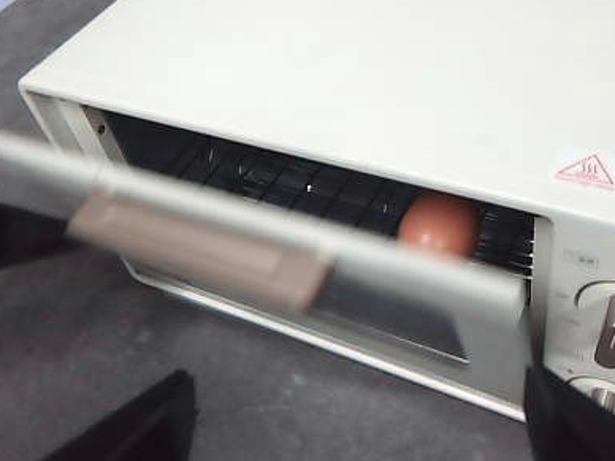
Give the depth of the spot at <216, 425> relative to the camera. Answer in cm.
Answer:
46
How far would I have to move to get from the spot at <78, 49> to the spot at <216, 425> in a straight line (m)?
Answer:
0.24
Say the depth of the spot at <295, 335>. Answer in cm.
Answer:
46
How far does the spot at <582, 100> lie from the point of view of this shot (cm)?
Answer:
30
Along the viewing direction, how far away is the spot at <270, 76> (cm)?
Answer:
36
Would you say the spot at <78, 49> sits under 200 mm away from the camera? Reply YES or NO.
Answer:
NO
